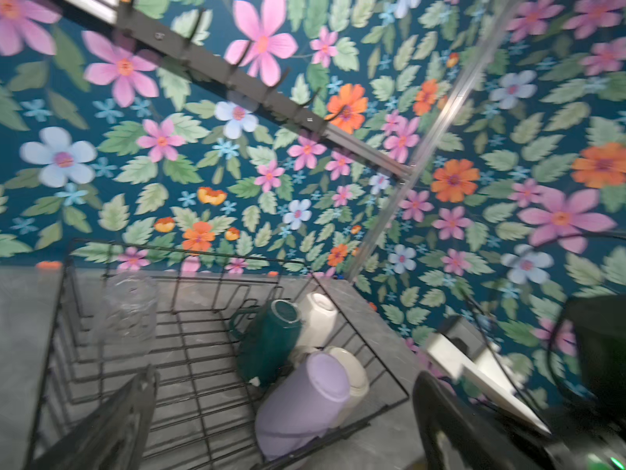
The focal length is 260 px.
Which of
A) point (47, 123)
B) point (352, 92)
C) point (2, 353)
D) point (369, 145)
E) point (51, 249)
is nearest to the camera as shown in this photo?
point (2, 353)

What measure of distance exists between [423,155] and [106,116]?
2.702ft

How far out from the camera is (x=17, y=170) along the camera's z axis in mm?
348

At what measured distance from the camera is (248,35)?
44.1cm

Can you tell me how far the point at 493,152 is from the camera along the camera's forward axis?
759 mm

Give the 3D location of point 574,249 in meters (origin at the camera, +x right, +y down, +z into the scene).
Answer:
(0.562, 0.029, 0.636)

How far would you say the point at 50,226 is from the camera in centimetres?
40.3

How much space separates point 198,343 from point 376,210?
68.6 cm

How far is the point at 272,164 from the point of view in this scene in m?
0.605

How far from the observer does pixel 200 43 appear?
0.406m

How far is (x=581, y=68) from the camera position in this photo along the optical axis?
665 millimetres

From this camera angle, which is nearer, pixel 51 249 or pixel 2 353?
pixel 2 353

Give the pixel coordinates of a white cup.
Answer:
[355, 374]

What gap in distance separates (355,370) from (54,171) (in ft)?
1.852

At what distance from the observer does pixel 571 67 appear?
67.9 cm

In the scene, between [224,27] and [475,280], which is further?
[475,280]

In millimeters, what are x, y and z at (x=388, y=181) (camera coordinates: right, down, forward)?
(238, -160, 883)

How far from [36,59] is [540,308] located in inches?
40.28
